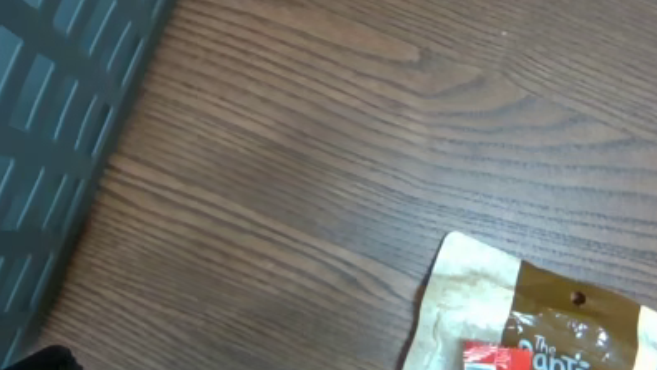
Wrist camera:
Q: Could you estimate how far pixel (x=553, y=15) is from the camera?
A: approximately 0.31 metres
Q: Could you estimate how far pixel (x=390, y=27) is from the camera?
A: approximately 0.31 metres
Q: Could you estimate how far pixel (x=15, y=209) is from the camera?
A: approximately 0.21 metres
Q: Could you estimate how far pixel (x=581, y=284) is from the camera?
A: approximately 0.29 metres
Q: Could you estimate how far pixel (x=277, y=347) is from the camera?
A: approximately 0.29 metres
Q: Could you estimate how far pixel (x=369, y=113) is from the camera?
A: approximately 0.31 metres
